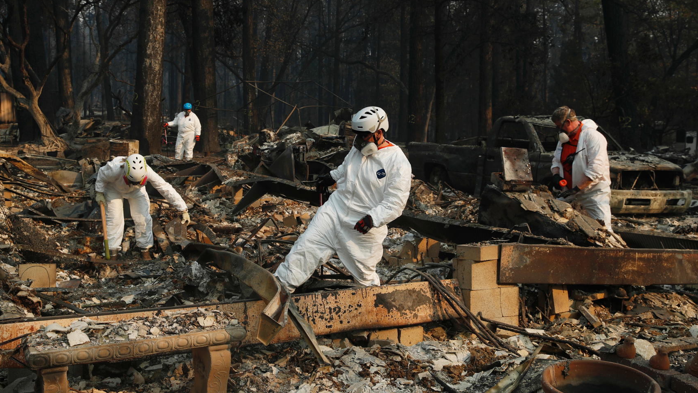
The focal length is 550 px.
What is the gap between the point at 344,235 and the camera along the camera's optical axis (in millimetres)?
4567

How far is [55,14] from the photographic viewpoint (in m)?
21.1

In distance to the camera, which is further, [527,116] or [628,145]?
[628,145]

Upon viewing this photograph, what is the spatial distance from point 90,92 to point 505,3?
14436mm

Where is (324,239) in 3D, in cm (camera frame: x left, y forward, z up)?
(21, 456, -35)

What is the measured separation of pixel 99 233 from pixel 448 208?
566cm

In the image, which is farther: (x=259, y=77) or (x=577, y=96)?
(x=259, y=77)

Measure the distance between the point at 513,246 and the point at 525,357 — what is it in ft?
3.09

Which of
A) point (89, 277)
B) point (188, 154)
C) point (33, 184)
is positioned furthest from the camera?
point (188, 154)

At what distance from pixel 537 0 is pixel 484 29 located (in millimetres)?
23142

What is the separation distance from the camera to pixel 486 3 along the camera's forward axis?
17514 mm

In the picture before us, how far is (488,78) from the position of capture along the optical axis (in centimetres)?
2185

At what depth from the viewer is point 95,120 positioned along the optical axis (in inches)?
961

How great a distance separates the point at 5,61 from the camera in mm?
16317

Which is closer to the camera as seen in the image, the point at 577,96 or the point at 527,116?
the point at 527,116

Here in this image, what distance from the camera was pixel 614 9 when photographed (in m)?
16.6

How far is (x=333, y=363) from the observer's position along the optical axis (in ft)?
12.9

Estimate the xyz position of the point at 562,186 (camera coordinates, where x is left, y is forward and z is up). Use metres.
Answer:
(-2.49, 6.42, 0.11)

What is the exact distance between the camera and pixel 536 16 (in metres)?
19.9

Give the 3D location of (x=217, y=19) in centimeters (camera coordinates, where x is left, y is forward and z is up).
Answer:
(551, 2310, 742)

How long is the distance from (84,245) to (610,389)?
696 centimetres

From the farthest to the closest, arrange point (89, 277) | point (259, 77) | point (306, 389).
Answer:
point (259, 77), point (89, 277), point (306, 389)

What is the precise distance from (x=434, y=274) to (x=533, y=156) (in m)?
4.20
